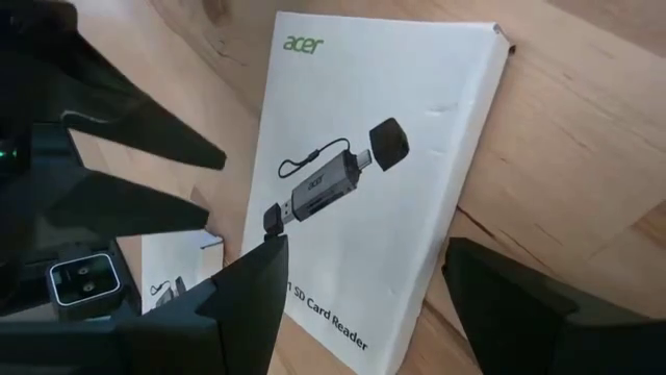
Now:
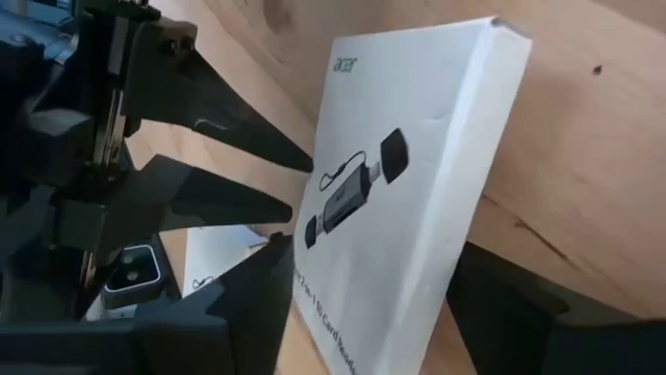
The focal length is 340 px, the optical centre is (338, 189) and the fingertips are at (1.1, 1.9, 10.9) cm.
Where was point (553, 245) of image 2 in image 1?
[482, 225]
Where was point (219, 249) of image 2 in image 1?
[174, 253]
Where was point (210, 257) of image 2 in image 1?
[167, 262]
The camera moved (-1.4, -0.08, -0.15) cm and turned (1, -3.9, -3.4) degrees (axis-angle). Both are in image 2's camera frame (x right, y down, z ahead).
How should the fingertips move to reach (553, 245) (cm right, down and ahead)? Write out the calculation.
Same point in image 1: (482, 225)
Lens distortion: small
Without the rotation = (482, 225) rotated by (-1, 3.9, 3.4) degrees = (508, 242)
Parallax in x = 508 − 553 = -45 px
Pixels from centre = 508 − 338 = 170 px
Depth = (focal length × move right − pixels from centre × move ahead) / parallax = (340 × (-1.4) − 170 × (-0.15)) / (-45) = (-476 − (-25.5)) / (-45) = -450.5 / (-45) = 10.0 cm
Right of the camera = (x − centre x) × depth / focal length = (553 − 338) × 10.0 / 340 = 6.3 cm
Down from the camera = (y − centre y) × depth / focal length = (245 − 189) × 10.0 / 340 = 1.6 cm
From the fingertips = (right, down, depth) − fingertips = (6.3, 1.6, 10.0) − (1.1, 1.9, 10.9) = (5.2, -0.3, -0.9) cm
Would closing now pinch that exact spot? no
